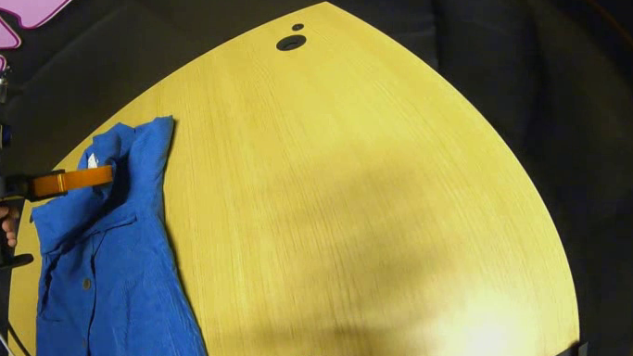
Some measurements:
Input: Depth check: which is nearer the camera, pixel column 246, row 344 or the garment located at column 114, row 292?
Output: I'd say pixel column 246, row 344.
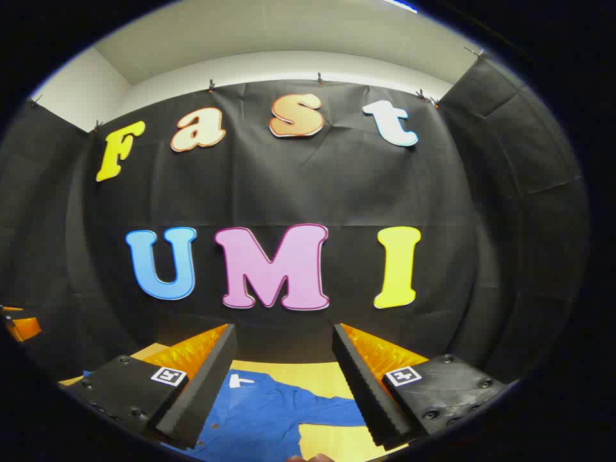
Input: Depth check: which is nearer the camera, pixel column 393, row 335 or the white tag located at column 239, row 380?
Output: I'd say the white tag located at column 239, row 380.
